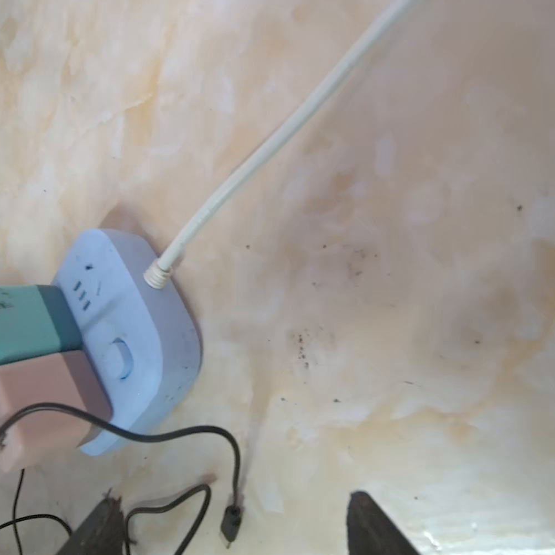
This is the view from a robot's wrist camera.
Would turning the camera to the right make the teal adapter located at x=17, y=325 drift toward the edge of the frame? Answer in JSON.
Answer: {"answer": "yes"}
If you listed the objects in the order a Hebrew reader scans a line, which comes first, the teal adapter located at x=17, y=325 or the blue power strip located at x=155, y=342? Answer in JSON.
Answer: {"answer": "the blue power strip"}
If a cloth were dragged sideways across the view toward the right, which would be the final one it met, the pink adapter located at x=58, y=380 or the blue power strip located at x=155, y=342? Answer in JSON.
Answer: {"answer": "the blue power strip"}
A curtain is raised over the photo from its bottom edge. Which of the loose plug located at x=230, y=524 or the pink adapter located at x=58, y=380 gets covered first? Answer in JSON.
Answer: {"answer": "the loose plug"}
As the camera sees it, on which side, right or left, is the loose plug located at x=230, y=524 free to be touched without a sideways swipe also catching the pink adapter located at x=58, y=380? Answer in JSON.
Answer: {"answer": "right"}
